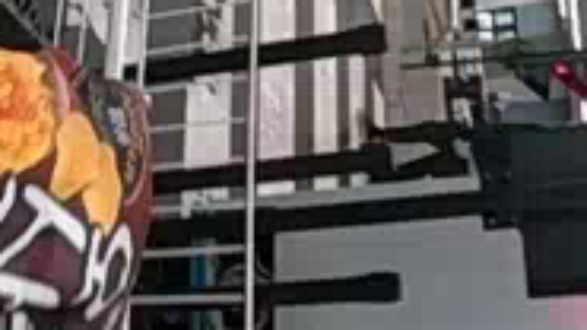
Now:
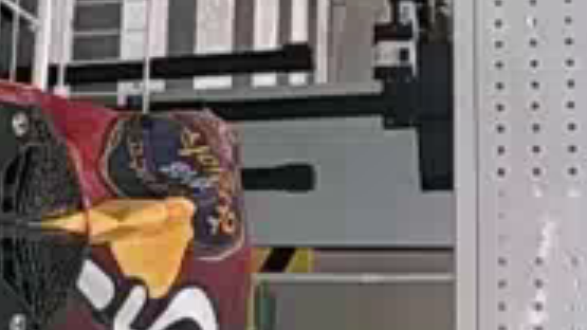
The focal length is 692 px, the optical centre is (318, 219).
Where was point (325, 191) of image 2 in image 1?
[413, 303]
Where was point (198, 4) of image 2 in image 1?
[259, 111]
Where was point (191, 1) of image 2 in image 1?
[252, 108]
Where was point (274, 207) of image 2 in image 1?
[357, 321]
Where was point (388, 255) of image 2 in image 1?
out of view
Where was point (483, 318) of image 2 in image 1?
out of view
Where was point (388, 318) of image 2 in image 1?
out of view
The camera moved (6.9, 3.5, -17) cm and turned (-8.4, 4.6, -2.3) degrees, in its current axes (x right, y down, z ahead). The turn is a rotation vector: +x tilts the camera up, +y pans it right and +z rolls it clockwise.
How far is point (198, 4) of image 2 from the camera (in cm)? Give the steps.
In image 1: (259, 111)
Lens distortion: small
With the camera's turn undone = (259, 111) rotated by (8.4, -4.6, 2.3) degrees = (206, -1)
Disparity in x = 206 - 198 = 8 px, too small to triangulate
Estimated depth ≈ 341.2 cm
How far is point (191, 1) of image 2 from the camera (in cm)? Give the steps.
In image 1: (252, 108)
Lens distortion: small
With the camera's turn undone = (252, 108) rotated by (8.4, -4.6, 2.3) degrees = (199, -5)
Disparity in x = 199 - 191 = 8 px, too small to triangulate
Estimated depth ≈ 335.2 cm
